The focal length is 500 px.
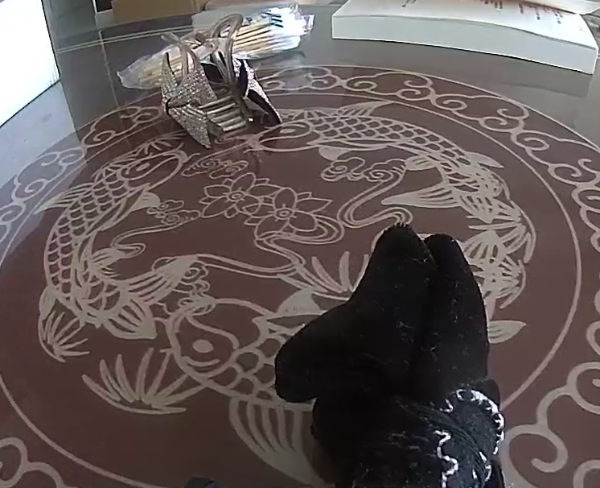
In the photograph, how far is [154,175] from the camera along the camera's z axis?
0.793ft

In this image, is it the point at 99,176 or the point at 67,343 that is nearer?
the point at 67,343

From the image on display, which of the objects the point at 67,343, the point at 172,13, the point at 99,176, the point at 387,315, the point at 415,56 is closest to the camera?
the point at 387,315

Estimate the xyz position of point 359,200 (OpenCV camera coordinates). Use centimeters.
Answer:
(2.4, -1.8, 20.3)

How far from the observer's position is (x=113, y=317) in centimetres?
17.1

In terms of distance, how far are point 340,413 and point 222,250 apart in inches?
4.07

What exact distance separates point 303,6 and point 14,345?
435 millimetres

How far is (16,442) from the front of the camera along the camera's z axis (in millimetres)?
136

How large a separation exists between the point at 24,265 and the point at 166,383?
4.40 inches

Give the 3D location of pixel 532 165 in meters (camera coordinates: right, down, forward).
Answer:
(0.108, -0.041, 0.217)

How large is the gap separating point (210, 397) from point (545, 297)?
114mm

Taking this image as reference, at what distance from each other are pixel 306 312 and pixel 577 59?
0.993 feet

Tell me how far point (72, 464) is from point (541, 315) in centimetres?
15.7

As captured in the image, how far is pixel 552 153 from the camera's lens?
22.4 cm

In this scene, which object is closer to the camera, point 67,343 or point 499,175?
point 67,343

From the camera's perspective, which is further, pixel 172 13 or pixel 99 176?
pixel 172 13

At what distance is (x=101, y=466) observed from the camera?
126 mm

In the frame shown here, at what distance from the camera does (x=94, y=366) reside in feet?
0.507

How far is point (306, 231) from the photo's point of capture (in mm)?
192

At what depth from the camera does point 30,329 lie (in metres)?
0.173

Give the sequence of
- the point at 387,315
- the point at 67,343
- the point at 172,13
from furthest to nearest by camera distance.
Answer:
1. the point at 172,13
2. the point at 67,343
3. the point at 387,315

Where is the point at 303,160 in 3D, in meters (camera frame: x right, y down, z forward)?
(0.001, -0.039, 0.233)

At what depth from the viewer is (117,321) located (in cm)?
16.9
